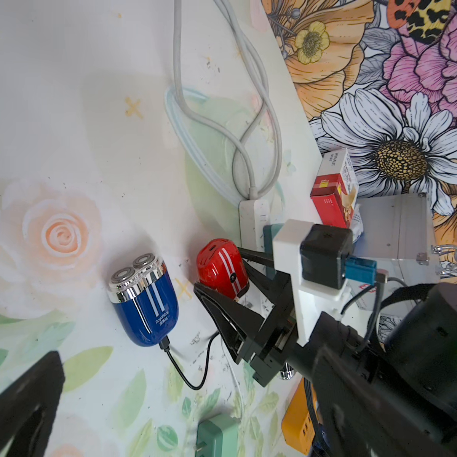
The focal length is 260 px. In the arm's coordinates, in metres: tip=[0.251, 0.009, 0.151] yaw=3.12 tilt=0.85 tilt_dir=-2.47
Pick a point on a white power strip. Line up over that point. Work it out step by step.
White power strip: at (253, 221)
Going straight down, the gripper lands at: (70, 292)
Error right in the image ≈ 0.227 m
Error up in the image ≈ 0.058 m
Image right, in the arm's axes = (cos(yaw), sin(yaw)) = (cos(3.12), sin(3.12)) = (-1.000, 0.022)
Image up, in the arm's axes = (-sin(yaw), cos(yaw)) = (-0.022, -1.000)
Move = error right * image right + error up * image up = 0.227 * (-1.000, 0.022) + 0.058 * (-0.022, -1.000) = (-0.228, -0.053) m
New position = tip + move = (0.251, 0.009) + (-0.228, -0.053) = (0.023, -0.044) m
Length of the move = sqrt((-0.228)^2 + (-0.053)^2) = 0.234 m
Lined up before moving (within 0.02 m)? 0.234 >= 0.02, so no
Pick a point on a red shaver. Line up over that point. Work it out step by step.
Red shaver: at (221, 265)
Going straight down, the gripper lands at: (70, 292)
Error right in the image ≈ 0.137 m
Error up in the image ≈ 0.012 m
Image right, in the arm's axes = (cos(yaw), sin(yaw)) = (cos(3.12), sin(3.12)) = (-1.000, 0.022)
Image up, in the arm's axes = (-sin(yaw), cos(yaw)) = (-0.022, -1.000)
Move = error right * image right + error up * image up = 0.137 * (-1.000, 0.022) + 0.012 * (-0.022, -1.000) = (-0.137, -0.009) m
New position = tip + move = (0.251, 0.009) + (-0.137, -0.009) = (0.114, 0.000) m
Length of the move = sqrt((-0.137)^2 + (-0.009)^2) = 0.137 m
Lined up before moving (within 0.02 m)? 0.137 >= 0.02, so no
